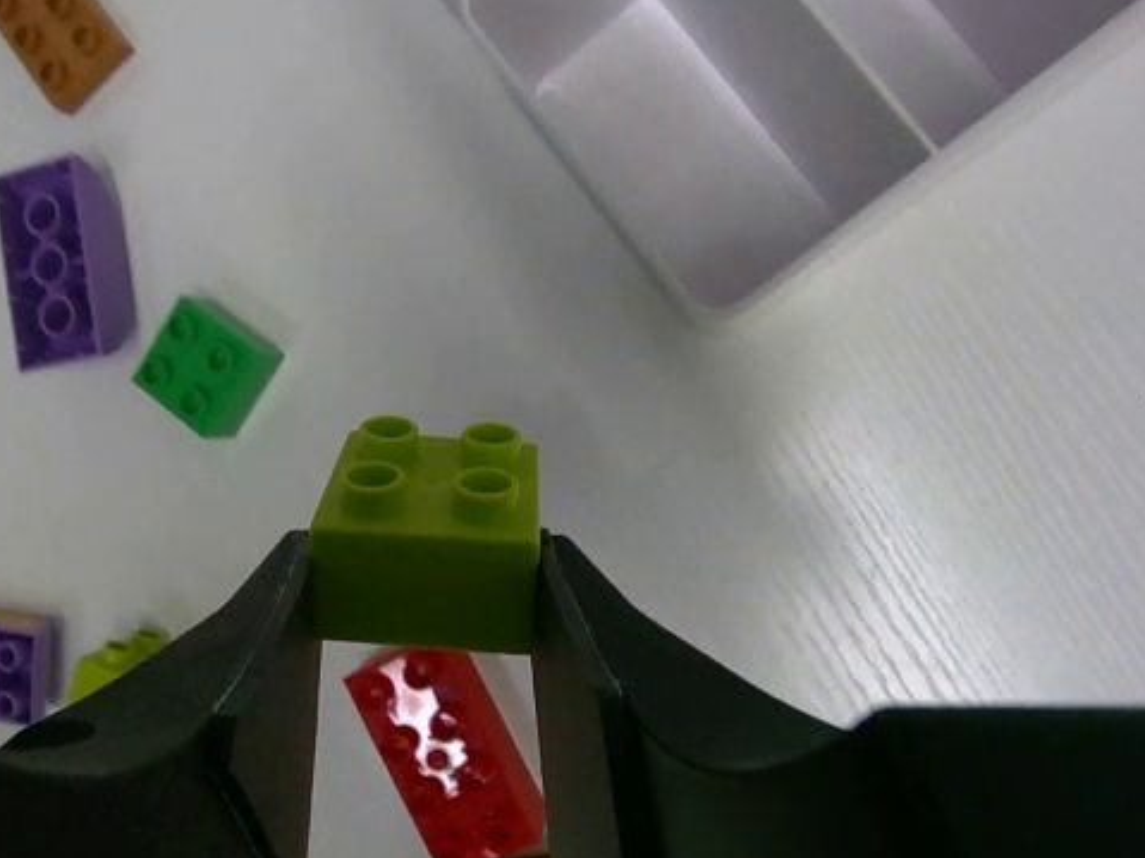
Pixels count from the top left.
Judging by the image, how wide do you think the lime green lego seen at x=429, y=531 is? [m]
0.031 m.
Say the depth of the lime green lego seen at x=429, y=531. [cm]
12.7 cm.
